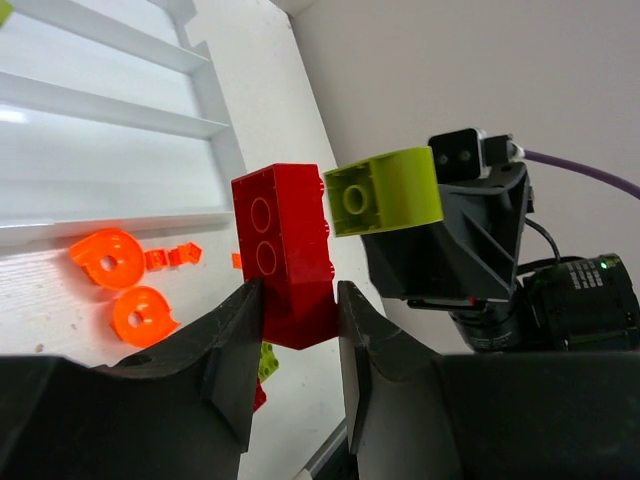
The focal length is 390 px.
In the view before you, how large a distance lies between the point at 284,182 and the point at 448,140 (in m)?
0.220

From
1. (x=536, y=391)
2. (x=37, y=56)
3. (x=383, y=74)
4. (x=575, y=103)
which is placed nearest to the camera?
(x=536, y=391)

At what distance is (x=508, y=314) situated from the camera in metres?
0.291

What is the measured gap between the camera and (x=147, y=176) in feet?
1.168

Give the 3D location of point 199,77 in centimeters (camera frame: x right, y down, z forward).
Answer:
(-14.0, -19.2, 44.3)

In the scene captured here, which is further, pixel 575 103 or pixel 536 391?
pixel 575 103

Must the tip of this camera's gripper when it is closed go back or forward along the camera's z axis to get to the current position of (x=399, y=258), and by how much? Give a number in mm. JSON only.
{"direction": "forward", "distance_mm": 83}

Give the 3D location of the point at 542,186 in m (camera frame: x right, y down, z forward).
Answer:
(0.364, -0.097, 0.640)

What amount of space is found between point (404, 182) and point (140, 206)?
0.262m

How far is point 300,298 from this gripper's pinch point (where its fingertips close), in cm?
1.1

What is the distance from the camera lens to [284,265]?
0.453ft

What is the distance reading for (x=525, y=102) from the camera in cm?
63.8

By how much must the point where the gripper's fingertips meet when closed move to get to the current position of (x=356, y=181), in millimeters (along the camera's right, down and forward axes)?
(22, -45, 29)

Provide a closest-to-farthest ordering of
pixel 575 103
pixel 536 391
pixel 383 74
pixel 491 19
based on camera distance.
pixel 536 391
pixel 575 103
pixel 491 19
pixel 383 74

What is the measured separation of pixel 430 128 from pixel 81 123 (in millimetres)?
569

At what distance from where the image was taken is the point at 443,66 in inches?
27.14

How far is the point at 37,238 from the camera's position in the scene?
0.834 ft

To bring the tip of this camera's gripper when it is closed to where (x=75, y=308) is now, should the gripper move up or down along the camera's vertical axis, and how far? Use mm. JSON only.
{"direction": "down", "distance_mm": 28}

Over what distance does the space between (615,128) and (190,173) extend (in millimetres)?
621

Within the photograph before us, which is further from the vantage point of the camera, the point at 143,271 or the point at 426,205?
the point at 143,271

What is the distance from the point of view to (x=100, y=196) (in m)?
0.310

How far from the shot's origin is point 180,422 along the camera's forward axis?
62mm

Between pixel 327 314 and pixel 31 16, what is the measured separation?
34.5 cm

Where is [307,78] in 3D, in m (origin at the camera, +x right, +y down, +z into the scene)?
(-0.028, -0.325, 0.757)

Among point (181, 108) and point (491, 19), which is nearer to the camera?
point (181, 108)

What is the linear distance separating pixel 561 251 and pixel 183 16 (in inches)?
25.42

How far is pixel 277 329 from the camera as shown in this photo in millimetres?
145
